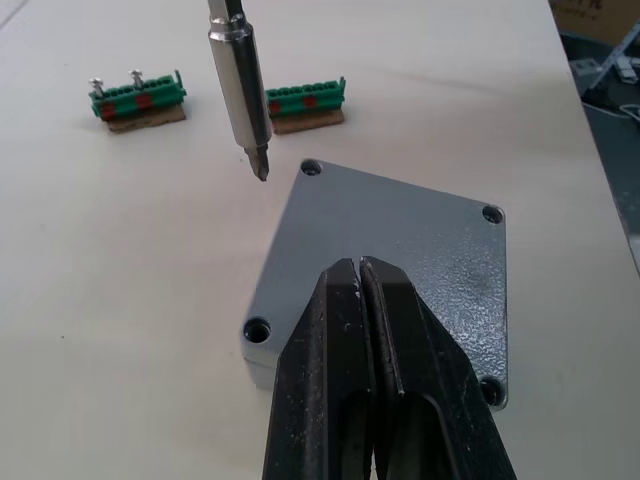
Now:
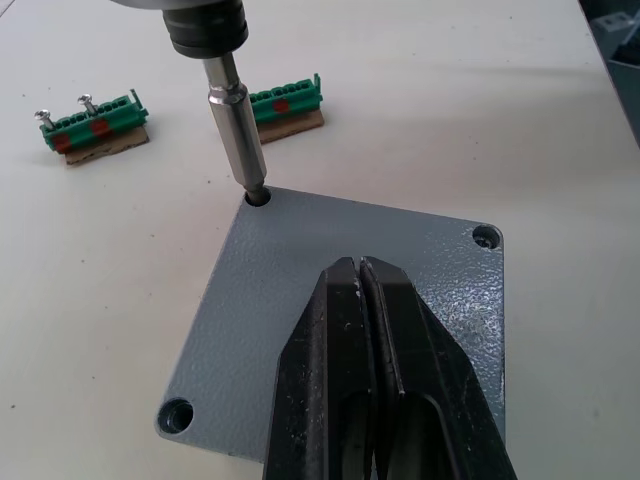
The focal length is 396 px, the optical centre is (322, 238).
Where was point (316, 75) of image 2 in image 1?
[342, 78]
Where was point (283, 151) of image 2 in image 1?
[307, 141]
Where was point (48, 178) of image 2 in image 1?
[91, 142]
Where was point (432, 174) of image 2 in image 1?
[436, 173]
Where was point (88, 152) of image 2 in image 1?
[130, 122]
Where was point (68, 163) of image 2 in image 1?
[111, 130]
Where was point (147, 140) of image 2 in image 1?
[184, 118]
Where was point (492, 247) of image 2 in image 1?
[496, 223]
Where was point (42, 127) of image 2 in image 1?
[92, 94]
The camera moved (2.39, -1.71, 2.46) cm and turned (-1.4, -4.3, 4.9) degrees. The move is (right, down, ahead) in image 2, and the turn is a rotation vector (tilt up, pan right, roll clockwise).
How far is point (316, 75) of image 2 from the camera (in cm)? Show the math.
Same point in image 1: (342, 78)
Lens distortion: small
Corrected for the turn = (342, 78) rotated by (1.4, 4.3, -4.9) degrees = (358, 63)
Parallax in x = 358 - 316 = 42 px
Pixels from centre = 358 - 322 = 36 px
Depth = (focal length × move right - pixels from centre × move ahead) / parallax = (396 × 2.39 - 36 × 2.46) / 42 = (946.44 - 88.56) / 42 = 857.88 / 42 = 20.4 cm
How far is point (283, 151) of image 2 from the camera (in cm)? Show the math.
Same point in image 1: (307, 141)
Lens distortion: small
Corrected for the turn = (307, 141) rotated by (1.4, 4.3, -4.9) degrees = (328, 131)
Parallax in x = 328 - 283 = 45 px
Pixels from centre = 328 - 322 = 6 px
Depth = (focal length × move right - pixels from centre × move ahead) / parallax = (396 × 2.39 - 6 × 2.46) / 45 = (946.44 - 14.76) / 45 = 931.68 / 45 = 20.7 cm
